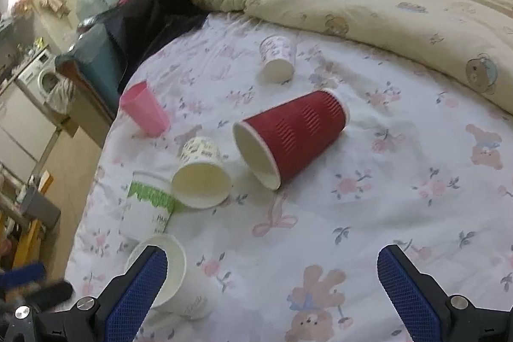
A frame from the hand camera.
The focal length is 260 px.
If a cloth were dragged sideways across the view toward the left, which would be the final one it met, the red ribbed cup near (278, 141) or the white paper cup near (200, 183)?
=> The white paper cup.
In the camera view, does sliding the white paper cup near (200, 183) toward the red ribbed cup near (278, 141) mean moving it left or right?
=> Right.
